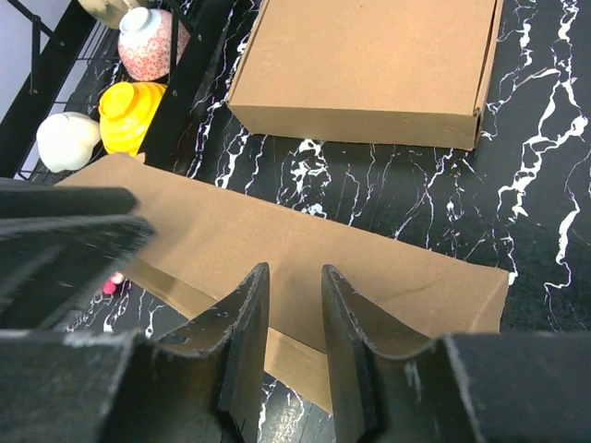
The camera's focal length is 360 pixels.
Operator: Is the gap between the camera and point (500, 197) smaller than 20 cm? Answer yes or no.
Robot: no
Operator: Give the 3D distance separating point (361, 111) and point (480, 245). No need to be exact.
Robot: approx 16 cm
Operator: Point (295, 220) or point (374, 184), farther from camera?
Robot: Probably point (374, 184).
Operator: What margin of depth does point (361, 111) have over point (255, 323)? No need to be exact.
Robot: Point (361, 111) is 24 cm farther back.
